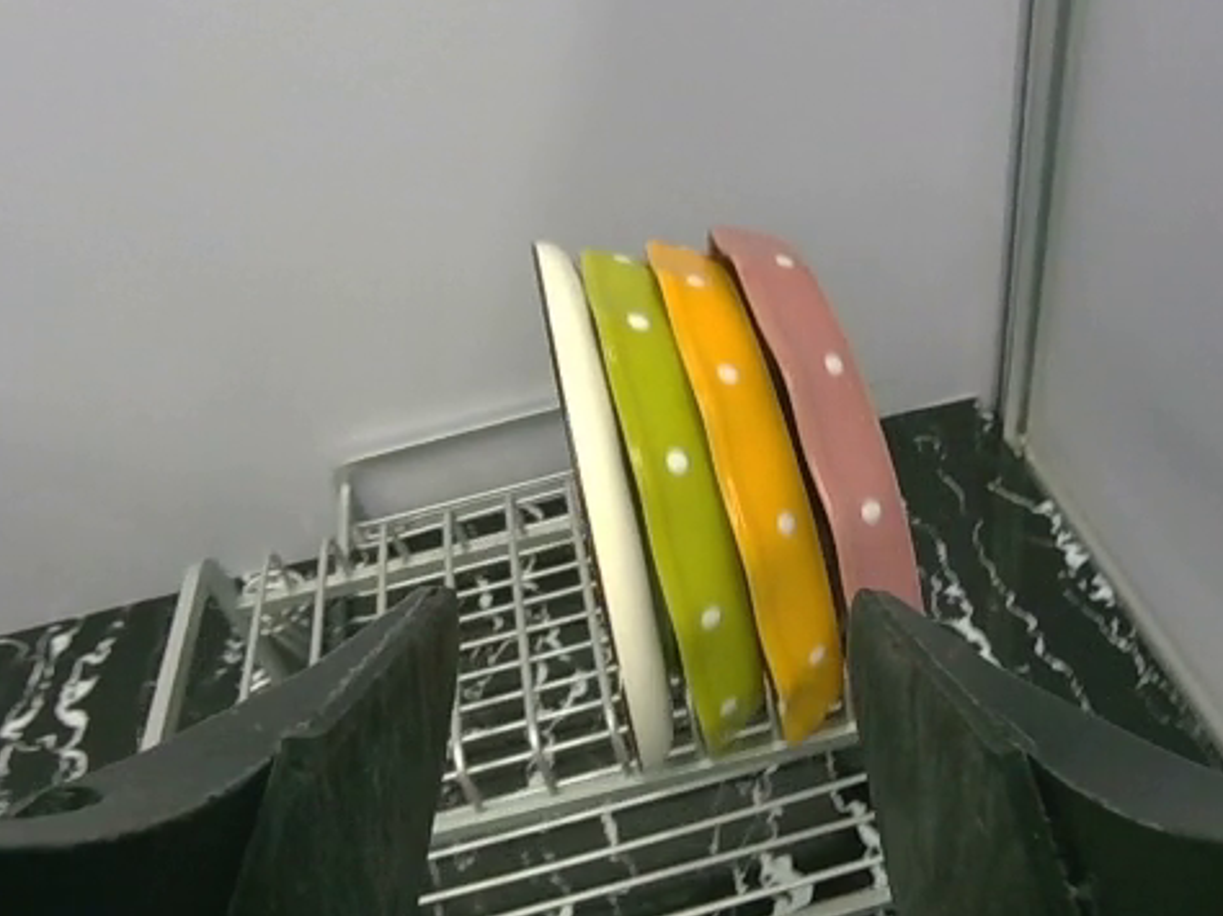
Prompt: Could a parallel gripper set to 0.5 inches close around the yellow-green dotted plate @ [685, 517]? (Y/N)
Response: N

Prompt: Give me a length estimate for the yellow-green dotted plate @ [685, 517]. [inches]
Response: 6.4 inches

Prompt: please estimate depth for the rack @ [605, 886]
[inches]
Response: 22.4 inches

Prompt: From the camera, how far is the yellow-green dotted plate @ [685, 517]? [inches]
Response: 11.9 inches

